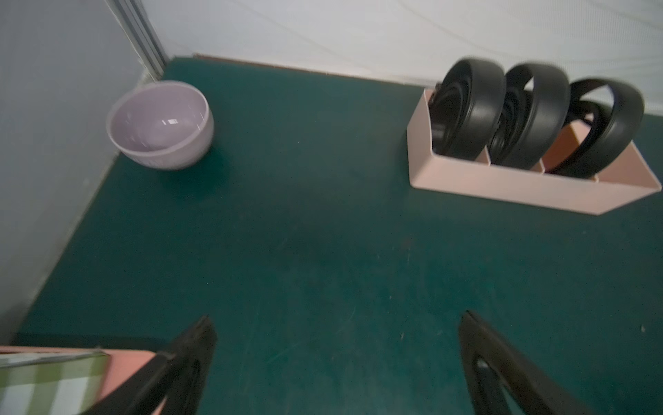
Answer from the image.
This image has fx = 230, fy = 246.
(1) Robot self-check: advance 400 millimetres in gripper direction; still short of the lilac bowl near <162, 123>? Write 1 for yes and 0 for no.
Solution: 0
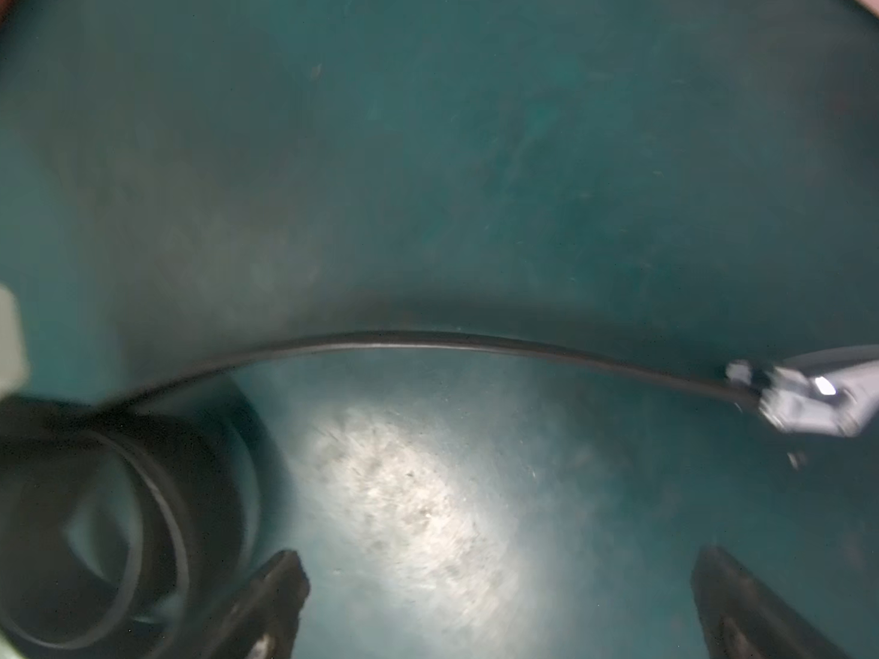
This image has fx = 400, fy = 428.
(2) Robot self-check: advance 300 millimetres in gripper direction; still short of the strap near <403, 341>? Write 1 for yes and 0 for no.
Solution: 0
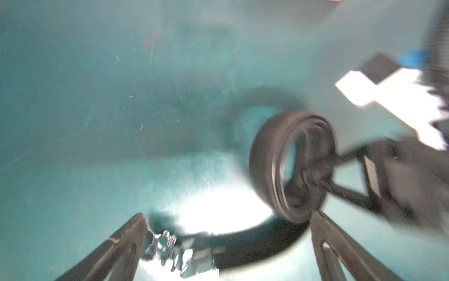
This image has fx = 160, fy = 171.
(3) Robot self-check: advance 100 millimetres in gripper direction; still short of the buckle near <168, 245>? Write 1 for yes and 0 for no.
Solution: 0
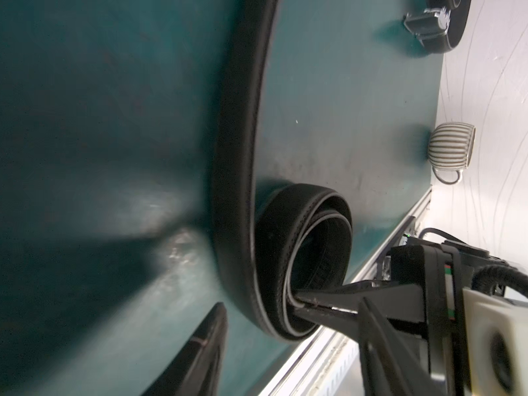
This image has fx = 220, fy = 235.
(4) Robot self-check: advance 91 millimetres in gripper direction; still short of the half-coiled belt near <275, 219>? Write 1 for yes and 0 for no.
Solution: 0
